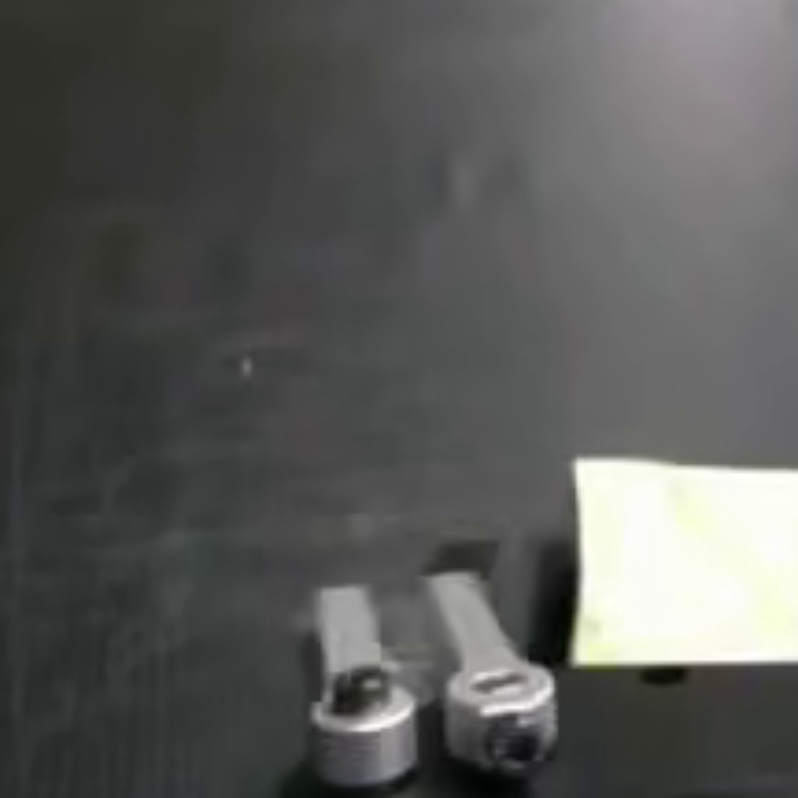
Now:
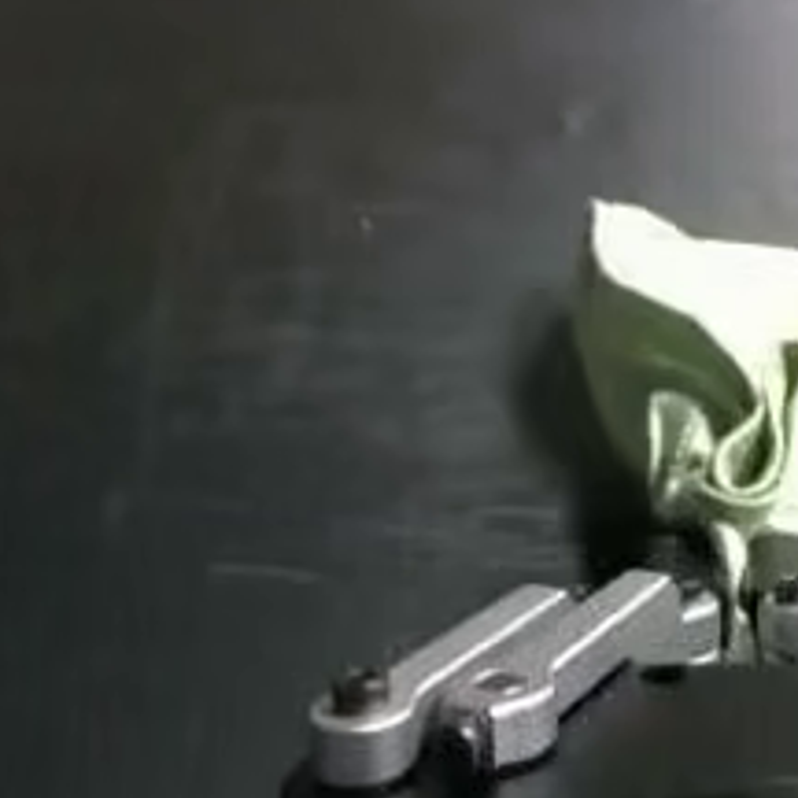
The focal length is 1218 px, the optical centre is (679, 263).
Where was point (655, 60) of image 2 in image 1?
[540, 77]
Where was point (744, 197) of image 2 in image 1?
[654, 247]
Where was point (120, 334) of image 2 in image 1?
out of view
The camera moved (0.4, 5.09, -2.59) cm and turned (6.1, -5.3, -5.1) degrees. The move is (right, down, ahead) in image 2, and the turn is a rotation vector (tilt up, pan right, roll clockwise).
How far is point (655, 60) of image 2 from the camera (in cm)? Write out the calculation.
In image 1: (540, 77)
Lens distortion: small
With the camera's turn undone = (540, 77) rotated by (-6.1, 5.3, 5.1) degrees = (665, 202)
Shift in y = 202 - 60 = 142 px
Pixels from centre = 202 - 263 = -61 px
Depth = (focal length * move down - pixels from centre * move ahead) / shift = (1218 * 5.09 - (-61) * (-2.59)) / 142 = (6199.62 - 157.99) / 142 = 6041.63 / 142 = 42.5 cm
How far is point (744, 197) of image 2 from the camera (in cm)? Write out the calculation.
In image 1: (654, 247)
Lens distortion: small
With the camera's turn undone = (654, 247) rotated by (-6.1, 5.3, 5.1) degrees = (763, 380)
Shift in y = 380 - 197 = 183 px
Pixels from centre = 380 - 263 = 117 px
Depth = (focal length * move down - pixels from centre * move ahead) / shift = (1218 * 5.09 - 117 * (-2.59)) / 183 = (6199.62 - (-303.03)) / 183 = 6502.65 / 183 = 35.5 cm
